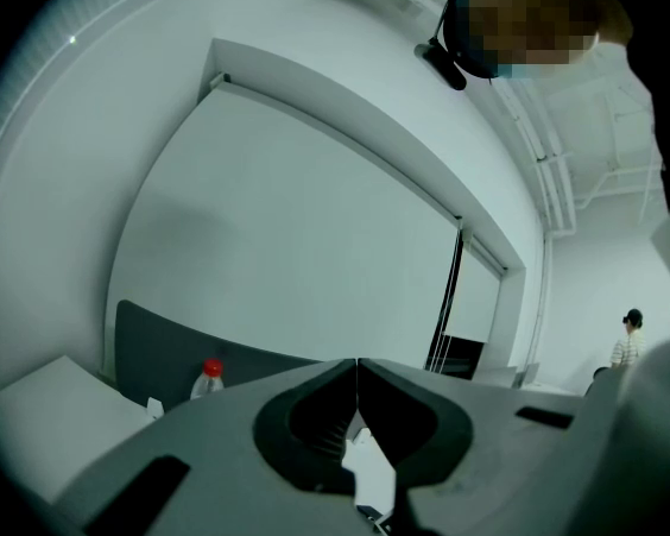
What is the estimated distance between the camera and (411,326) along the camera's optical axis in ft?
2.219

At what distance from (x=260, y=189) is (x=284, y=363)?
45.7cm

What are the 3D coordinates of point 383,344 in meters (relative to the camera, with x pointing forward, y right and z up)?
(0.626, 0.177, -0.288)

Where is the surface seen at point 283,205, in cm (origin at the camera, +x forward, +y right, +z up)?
(50.5, -15.4, 18.4)

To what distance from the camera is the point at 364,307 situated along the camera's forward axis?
0.597m

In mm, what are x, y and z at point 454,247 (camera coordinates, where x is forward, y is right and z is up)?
(776, 592, 102)

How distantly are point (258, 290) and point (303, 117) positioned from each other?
23.48 inches

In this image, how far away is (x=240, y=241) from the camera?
467 millimetres

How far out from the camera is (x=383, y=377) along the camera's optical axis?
78mm

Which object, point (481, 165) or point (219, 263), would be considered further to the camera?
point (481, 165)

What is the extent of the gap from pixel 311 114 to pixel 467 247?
1042 mm

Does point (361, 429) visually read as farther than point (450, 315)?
No

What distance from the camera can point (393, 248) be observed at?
64.0 cm

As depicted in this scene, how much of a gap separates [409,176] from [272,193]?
0.564 meters

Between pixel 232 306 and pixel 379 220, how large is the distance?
0.545 meters

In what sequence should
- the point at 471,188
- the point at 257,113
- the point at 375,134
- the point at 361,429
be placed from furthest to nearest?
the point at 471,188 → the point at 375,134 → the point at 257,113 → the point at 361,429

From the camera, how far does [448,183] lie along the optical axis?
63.7 centimetres

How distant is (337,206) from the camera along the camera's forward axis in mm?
563

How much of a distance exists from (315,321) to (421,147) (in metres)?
0.709

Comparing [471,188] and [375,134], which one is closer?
[375,134]

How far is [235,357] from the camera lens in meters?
0.305

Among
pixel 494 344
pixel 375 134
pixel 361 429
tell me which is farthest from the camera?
pixel 494 344

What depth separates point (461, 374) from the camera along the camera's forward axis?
3.214 ft
